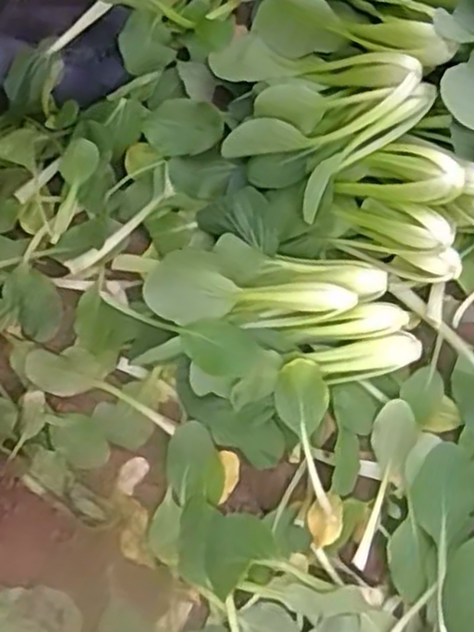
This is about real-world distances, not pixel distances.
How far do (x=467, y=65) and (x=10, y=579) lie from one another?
19.91 inches

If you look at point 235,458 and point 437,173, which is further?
point 235,458

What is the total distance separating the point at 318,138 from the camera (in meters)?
0.549

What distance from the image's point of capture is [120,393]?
0.597 meters

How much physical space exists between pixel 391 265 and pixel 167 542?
273mm

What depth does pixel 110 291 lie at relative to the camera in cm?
60.8

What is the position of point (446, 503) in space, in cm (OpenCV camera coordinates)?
(15.6, 13.5, 53.4)

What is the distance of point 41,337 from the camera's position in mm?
614

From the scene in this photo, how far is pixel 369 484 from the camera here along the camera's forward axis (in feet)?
1.864

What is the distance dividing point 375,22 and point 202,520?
0.409 metres

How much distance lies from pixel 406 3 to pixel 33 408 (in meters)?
0.435

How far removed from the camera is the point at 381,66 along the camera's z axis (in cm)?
52.0

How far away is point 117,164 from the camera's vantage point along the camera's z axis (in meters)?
0.617

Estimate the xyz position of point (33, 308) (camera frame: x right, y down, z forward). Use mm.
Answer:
(-159, -10, 612)

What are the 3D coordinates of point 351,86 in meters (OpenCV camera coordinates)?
(0.089, -0.179, 0.541)

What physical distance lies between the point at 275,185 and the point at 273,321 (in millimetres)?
108

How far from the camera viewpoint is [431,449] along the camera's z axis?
21.25 inches

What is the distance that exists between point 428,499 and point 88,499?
0.851 feet

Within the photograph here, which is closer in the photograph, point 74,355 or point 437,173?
point 437,173

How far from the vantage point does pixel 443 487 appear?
0.536 metres

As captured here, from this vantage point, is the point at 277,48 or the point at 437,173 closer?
the point at 437,173
